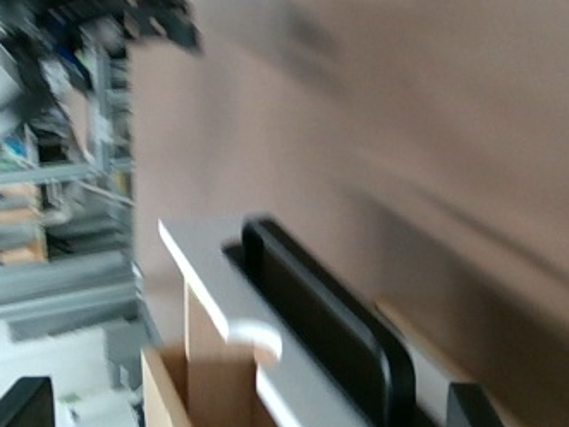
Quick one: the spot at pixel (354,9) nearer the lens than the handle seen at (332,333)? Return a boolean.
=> false
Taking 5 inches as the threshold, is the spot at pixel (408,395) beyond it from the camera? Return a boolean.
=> true
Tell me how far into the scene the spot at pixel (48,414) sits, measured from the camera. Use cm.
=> 15.3 centimeters
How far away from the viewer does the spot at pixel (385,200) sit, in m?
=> 0.552 meters
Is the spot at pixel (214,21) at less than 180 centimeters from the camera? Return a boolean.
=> true
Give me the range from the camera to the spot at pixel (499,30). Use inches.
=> 15.6 inches
